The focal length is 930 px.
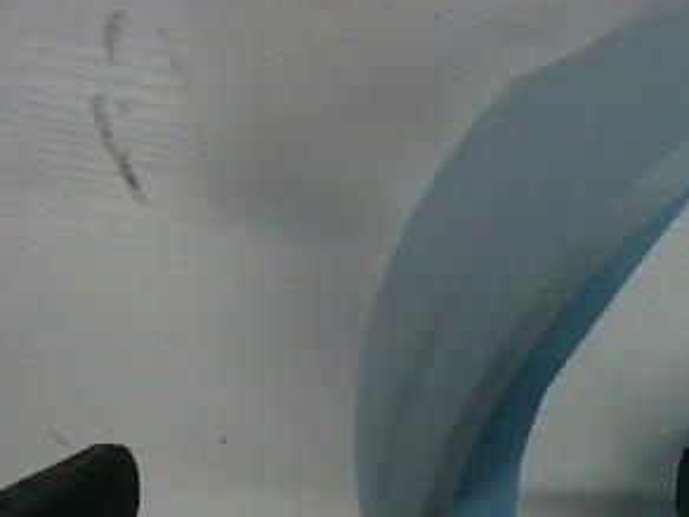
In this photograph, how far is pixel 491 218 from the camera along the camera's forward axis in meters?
0.147

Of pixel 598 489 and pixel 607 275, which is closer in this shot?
pixel 607 275

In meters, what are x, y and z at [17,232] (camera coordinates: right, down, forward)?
(-0.080, -0.006, 0.238)

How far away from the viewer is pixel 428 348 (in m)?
0.150

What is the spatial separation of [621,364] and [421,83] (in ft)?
0.316

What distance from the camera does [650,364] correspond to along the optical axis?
0.252 m

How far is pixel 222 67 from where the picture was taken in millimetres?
223

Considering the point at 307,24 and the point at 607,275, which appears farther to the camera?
the point at 307,24

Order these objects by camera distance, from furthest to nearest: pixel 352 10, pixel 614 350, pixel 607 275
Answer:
pixel 614 350 → pixel 352 10 → pixel 607 275

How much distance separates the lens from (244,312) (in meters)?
0.246

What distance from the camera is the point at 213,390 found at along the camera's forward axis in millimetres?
254

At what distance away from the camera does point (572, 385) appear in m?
0.254

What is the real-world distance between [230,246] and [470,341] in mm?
110

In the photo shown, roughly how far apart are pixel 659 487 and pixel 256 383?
0.125 m

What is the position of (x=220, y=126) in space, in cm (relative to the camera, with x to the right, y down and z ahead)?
(-2.9, -3.1, 22.8)

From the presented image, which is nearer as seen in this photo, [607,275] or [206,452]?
[607,275]

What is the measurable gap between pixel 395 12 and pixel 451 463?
0.116 meters

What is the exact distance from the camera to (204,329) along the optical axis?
24.8 centimetres

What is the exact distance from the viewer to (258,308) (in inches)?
9.66

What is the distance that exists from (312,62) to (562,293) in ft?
0.363

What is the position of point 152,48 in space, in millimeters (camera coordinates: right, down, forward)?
(-43, -47, 222)

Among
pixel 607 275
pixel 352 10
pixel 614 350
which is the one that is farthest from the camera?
pixel 614 350
